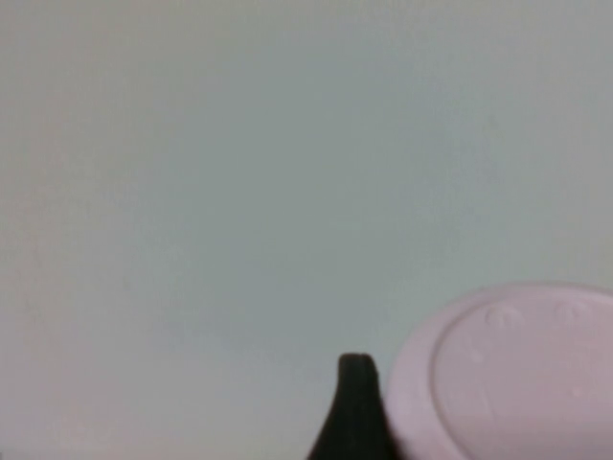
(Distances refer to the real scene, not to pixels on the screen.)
The estimated distance from the point at [201, 211] to the point at [204, 233] is 12 mm.
The depth of the point at [442, 419] is 87 mm.
The point at [201, 211] has a depth from the camera of 316 mm.
Straight-line distance, the point at [197, 218] to the point at [442, 419]: 245 mm.
Along the camera's viewing axis, the point at [197, 218] is 317 mm out.
The picture puts the point at [204, 233] at a depth of 319 mm.
